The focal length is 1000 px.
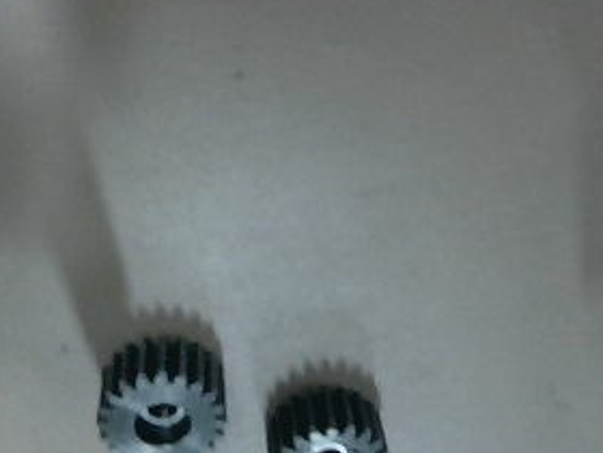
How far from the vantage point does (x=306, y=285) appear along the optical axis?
171 mm

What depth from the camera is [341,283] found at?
6.74 inches

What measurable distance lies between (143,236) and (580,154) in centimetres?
7.3

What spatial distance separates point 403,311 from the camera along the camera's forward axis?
0.576ft

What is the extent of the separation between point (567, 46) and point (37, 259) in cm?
9.0

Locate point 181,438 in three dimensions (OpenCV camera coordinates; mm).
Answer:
(-20, 36, 171)

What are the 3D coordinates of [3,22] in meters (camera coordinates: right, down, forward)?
(-0.042, -0.029, 0.141)

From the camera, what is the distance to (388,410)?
0.19 metres

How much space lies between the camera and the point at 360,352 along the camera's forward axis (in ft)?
0.59

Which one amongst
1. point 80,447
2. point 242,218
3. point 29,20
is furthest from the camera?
point 80,447

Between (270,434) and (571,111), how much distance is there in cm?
7.8

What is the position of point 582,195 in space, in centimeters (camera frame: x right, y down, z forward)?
(4.7, -0.5, 16.7)

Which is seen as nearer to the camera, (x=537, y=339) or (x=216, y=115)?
(x=216, y=115)

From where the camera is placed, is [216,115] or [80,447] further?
[80,447]

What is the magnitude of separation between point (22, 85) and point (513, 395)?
105 mm

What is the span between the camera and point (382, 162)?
0.16 meters

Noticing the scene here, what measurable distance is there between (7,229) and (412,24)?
7.1 centimetres

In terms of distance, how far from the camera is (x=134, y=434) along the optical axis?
0.17 metres

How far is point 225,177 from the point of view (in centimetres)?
15.8

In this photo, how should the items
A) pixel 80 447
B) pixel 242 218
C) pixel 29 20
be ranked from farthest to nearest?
pixel 80 447 → pixel 242 218 → pixel 29 20

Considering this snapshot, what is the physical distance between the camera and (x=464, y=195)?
0.17 meters

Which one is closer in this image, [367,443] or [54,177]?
[54,177]
